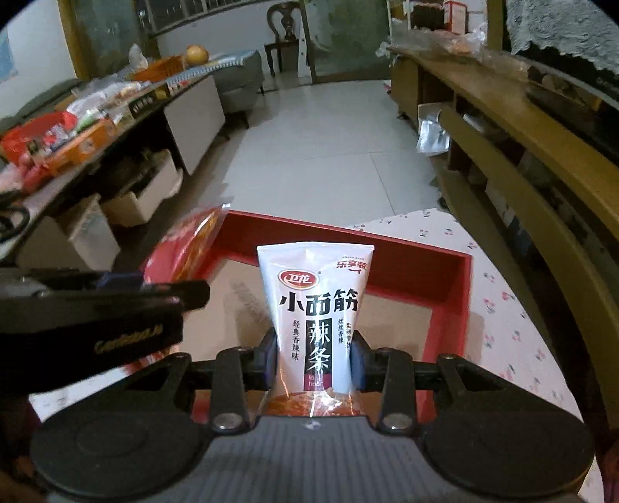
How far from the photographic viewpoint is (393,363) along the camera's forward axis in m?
0.087

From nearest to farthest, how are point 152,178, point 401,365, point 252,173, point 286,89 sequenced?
point 401,365, point 152,178, point 252,173, point 286,89

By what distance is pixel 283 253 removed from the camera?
15.9 centimetres

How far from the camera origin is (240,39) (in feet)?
8.575

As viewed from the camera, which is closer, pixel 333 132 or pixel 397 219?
pixel 397 219

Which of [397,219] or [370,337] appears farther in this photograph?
[397,219]

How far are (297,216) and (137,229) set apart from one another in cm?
47.4

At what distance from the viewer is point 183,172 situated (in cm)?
90.8

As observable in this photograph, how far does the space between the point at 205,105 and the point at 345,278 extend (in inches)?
48.82

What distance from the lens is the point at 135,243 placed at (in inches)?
26.20

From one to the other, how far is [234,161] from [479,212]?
3.323 feet

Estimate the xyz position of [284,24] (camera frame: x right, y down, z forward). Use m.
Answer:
(-0.337, -2.929, 2.526)

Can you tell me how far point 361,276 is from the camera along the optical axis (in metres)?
0.149

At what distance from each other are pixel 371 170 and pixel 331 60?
5.920ft

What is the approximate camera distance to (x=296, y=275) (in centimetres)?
14.9

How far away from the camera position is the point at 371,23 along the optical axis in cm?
174.0

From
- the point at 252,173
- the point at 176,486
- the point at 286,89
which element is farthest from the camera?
the point at 286,89

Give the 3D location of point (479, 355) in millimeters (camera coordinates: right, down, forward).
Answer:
(153, 79, 223)

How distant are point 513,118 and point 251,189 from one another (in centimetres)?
86.7

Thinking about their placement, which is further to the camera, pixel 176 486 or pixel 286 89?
pixel 286 89

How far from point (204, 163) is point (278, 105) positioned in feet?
2.791

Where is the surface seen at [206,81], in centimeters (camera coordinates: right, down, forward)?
(-47.6, -84.5, 103.5)

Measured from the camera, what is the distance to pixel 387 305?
0.267 m
